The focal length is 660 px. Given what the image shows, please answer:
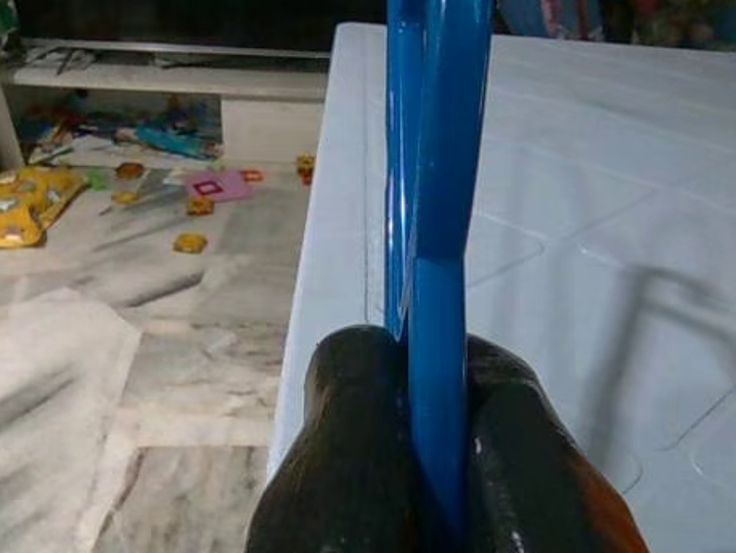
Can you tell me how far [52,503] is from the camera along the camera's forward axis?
3.257 feet

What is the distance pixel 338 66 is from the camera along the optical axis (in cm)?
56.0

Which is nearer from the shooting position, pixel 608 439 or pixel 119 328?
pixel 608 439

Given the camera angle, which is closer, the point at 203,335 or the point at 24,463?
the point at 24,463

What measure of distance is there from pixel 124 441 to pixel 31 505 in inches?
6.77

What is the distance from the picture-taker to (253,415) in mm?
1175

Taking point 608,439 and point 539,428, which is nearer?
point 539,428

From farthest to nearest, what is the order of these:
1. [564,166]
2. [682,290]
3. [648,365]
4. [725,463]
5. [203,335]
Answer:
[203,335] > [564,166] > [682,290] > [648,365] > [725,463]

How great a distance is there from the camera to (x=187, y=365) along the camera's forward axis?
127.9cm

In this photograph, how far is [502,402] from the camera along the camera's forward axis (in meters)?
0.072

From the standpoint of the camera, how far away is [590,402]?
211 millimetres

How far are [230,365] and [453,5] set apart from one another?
1264 mm

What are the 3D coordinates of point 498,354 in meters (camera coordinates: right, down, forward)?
(0.016, 0.010, 0.081)

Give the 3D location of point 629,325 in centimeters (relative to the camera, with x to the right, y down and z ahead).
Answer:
(10.1, 1.9, 25.0)

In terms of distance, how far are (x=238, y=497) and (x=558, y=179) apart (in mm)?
824

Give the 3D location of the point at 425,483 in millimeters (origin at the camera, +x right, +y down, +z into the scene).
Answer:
(6, 21, 67)

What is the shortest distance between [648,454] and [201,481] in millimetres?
959

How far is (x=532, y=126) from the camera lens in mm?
448

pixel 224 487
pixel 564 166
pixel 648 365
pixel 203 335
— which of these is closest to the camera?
pixel 648 365

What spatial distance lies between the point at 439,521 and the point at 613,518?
17mm

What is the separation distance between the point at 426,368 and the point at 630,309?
0.213 m

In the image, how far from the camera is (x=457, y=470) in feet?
0.220

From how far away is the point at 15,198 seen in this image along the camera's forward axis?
67.00 inches
